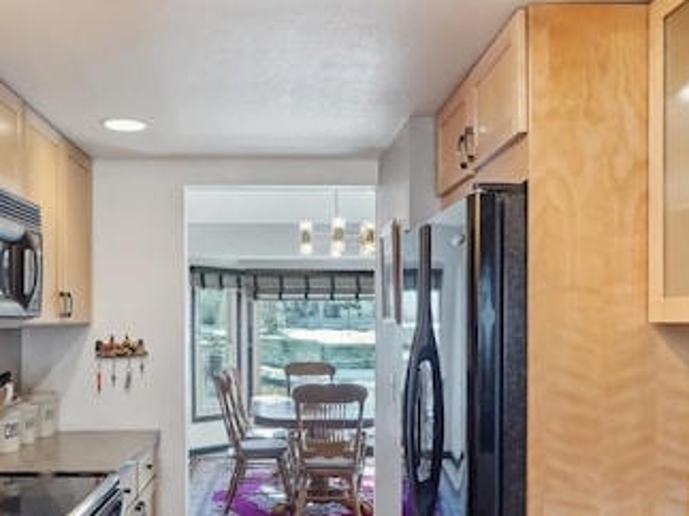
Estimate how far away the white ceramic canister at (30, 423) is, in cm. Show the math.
Edges: (28, 401), (28, 444)
Real span: about 17.4 cm
Span in pixels = 444 - 401 = 43 px
Focal length: about 730 px
Depth = focal length * real span / span in pixels = 730 * 17.4 / 43 = 295.4 cm
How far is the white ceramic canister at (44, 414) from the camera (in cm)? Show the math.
Edges: (42, 391), (50, 436)
Real span: about 20.0 cm
Span in pixels = sqrt((50 - 42)^2 + (436 - 391)^2) = 46 px
Depth = focal length * real span / span in pixels = 730 * 20.0 / 46 = 317.4 cm
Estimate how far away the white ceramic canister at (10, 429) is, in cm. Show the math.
Edges: (8, 406), (10, 453)
Real span: about 17.5 cm
Span in pixels = sqrt((10 - 8)^2 + (453 - 406)^2) = 47 px
Depth = focal length * real span / span in pixels = 730 * 17.5 / 47 = 271.8 cm
